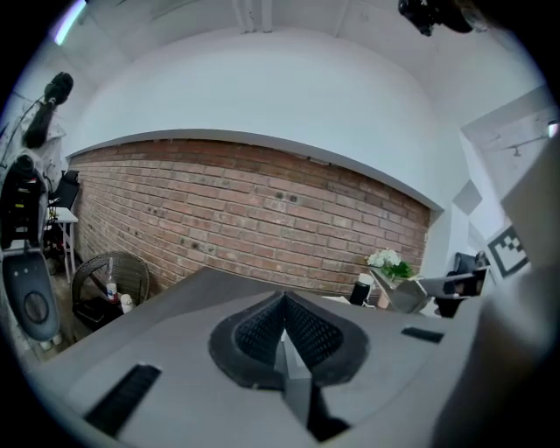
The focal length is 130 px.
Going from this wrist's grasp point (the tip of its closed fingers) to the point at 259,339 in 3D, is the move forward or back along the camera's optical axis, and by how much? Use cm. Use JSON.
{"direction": "back", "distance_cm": 3.9}

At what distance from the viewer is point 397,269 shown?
47.5 cm

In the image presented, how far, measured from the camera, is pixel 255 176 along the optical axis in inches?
25.35

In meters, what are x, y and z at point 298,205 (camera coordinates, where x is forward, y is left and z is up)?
(0.652, -0.085, 0.095)

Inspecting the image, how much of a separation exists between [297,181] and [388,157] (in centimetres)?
50.3

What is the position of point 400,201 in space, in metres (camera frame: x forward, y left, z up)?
(0.677, -0.763, 0.146)

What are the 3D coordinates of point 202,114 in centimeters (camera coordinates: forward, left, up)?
(49.2, 40.2, 55.9)

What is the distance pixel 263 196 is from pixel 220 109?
1.651 feet

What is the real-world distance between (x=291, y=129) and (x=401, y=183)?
628 millimetres

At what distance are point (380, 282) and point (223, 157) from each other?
0.813 m

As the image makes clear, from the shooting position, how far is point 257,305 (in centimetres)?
8.2

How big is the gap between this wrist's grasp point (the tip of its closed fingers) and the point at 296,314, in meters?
0.027

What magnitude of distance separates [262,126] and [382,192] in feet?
2.477

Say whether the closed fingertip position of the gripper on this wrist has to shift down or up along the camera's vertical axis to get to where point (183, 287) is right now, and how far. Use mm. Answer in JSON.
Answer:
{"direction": "down", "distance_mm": 176}

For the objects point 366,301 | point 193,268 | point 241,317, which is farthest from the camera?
point 193,268

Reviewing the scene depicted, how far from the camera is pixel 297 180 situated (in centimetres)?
65.2

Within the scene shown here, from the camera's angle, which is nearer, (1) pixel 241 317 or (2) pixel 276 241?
(1) pixel 241 317

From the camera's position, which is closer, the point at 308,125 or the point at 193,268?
the point at 308,125

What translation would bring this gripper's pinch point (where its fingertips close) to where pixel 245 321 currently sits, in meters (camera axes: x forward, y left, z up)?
(-0.047, 0.028, -0.001)

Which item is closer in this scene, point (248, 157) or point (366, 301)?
point (366, 301)

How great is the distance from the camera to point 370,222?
667mm

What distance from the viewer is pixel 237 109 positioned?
49.9 centimetres

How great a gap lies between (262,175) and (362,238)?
636 mm

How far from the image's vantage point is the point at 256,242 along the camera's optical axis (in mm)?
643

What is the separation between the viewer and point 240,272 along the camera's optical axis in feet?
2.092

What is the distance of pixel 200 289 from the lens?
1.369 feet

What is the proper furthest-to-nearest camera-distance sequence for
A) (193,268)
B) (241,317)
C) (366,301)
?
(193,268) → (366,301) → (241,317)
